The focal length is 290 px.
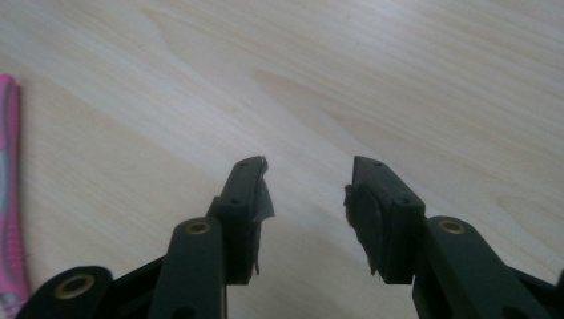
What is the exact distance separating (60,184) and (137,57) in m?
0.08

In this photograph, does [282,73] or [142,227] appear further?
[282,73]

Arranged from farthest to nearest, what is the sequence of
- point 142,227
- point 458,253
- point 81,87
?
point 81,87, point 142,227, point 458,253

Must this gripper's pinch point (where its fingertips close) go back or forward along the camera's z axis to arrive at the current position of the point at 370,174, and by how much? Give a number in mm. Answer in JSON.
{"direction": "back", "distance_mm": 23}

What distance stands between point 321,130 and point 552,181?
125mm

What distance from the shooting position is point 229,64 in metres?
0.17

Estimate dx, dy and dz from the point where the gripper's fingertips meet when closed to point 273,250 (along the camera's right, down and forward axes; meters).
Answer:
(-0.013, 0.036, 0.030)

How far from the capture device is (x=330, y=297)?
13.6cm

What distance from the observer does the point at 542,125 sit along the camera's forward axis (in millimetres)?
161

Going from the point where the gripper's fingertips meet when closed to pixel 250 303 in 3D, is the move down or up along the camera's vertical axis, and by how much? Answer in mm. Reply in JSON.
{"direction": "down", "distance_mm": 60}

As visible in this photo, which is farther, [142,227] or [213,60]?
[213,60]

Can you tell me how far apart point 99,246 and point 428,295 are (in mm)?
147

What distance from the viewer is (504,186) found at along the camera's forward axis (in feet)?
0.50

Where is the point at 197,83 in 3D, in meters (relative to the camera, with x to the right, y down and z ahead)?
(-0.049, -0.045, 0.169)

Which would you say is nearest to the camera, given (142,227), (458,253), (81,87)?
(458,253)

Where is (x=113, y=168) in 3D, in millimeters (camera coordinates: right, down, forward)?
(-90, 4, 154)

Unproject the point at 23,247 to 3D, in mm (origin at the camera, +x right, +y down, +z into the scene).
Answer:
(-128, 44, 143)

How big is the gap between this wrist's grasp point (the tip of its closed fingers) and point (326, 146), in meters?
0.05

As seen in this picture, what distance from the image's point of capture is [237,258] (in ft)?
0.25

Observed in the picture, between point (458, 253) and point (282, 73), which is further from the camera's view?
point (282, 73)

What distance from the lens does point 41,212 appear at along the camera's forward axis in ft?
0.48

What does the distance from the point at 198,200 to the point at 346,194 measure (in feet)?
0.25

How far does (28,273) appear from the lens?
0.457 ft

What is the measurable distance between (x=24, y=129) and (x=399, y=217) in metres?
0.20

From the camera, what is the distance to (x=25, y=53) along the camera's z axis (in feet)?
0.57

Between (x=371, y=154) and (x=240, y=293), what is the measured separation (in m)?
0.10

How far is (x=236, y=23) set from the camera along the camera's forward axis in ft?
0.59
